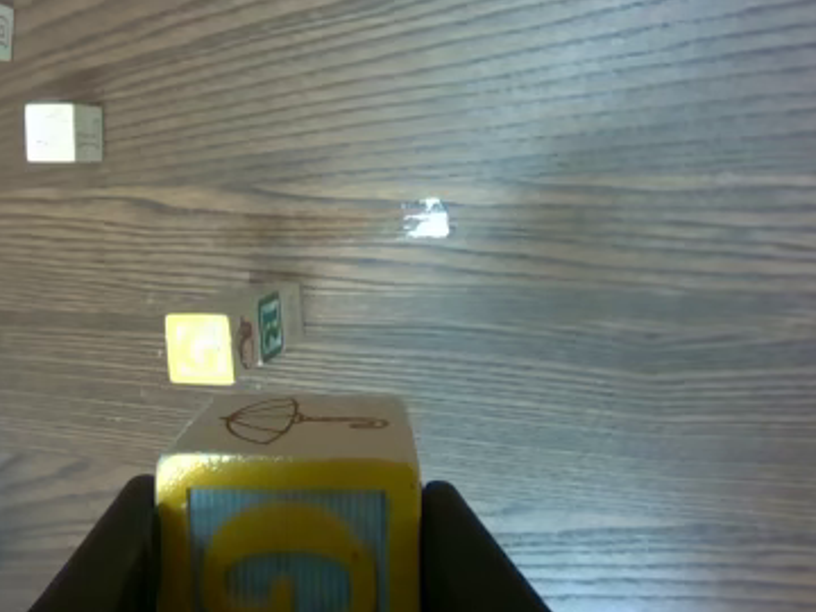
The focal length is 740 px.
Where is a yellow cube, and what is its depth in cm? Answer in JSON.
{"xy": [289, 490], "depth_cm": 8.3}
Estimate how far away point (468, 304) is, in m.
0.362
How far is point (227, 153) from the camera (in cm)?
39.2
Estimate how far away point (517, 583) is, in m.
0.068
